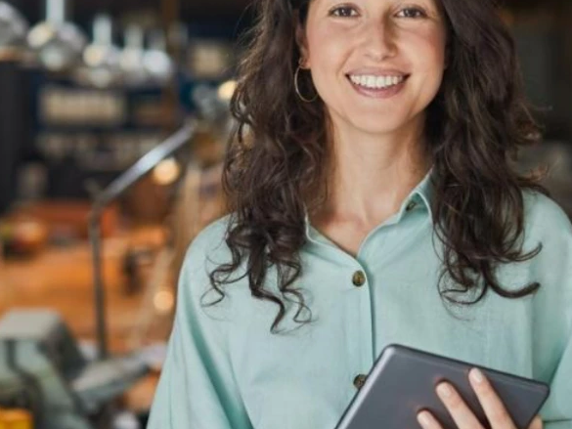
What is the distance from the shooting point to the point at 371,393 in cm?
162

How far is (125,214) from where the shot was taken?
9.16 metres

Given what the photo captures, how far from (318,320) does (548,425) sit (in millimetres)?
300

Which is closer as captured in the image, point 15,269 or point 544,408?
point 544,408

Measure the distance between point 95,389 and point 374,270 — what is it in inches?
55.8

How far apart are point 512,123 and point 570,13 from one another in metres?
8.73

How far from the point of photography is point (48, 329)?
130 inches

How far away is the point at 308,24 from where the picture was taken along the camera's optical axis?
188 centimetres

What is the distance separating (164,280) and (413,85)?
10.7ft

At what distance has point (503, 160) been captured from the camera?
1908mm

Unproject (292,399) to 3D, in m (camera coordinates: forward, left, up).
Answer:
(1.81, -0.01, -0.22)

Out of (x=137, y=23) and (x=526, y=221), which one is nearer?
(x=526, y=221)

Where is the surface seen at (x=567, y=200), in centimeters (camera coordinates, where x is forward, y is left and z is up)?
(861, -160, 8)

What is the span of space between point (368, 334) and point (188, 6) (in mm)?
9970

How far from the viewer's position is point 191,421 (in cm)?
186

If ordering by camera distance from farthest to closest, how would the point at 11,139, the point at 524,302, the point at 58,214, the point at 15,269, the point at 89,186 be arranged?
the point at 11,139 → the point at 58,214 → the point at 15,269 → the point at 89,186 → the point at 524,302

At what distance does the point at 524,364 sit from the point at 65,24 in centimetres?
540

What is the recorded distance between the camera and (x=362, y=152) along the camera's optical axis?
1.88 metres

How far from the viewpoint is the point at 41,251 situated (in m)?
7.55

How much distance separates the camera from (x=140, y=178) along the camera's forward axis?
3759 mm

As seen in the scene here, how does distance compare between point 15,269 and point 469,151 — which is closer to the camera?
point 469,151

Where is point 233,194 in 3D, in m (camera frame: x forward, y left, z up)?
(2.00, 0.07, 0.03)

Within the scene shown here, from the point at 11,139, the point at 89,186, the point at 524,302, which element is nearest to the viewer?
the point at 524,302
